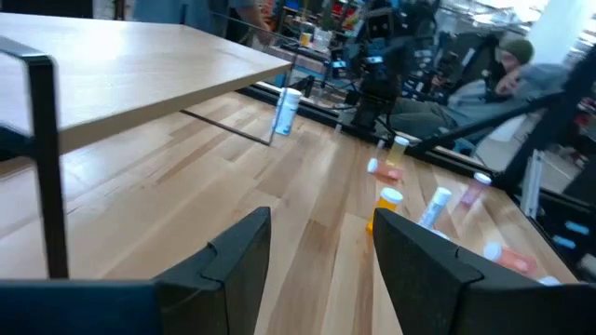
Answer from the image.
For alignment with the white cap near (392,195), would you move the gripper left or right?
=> right
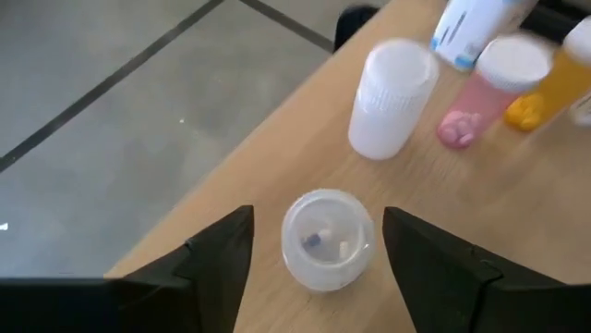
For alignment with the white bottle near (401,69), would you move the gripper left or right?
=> right
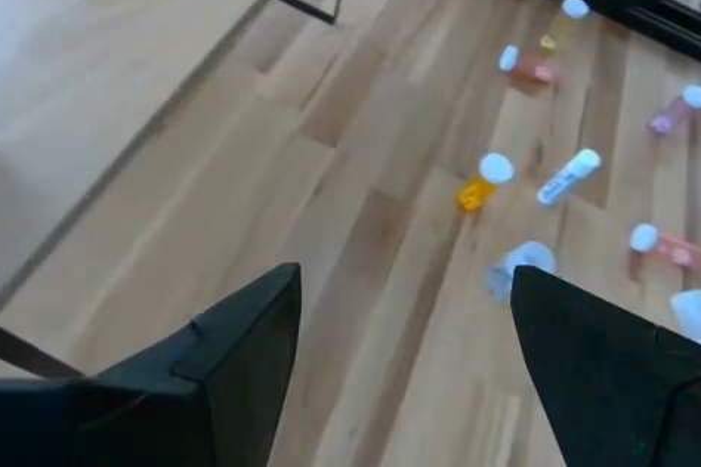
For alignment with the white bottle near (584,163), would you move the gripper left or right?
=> right
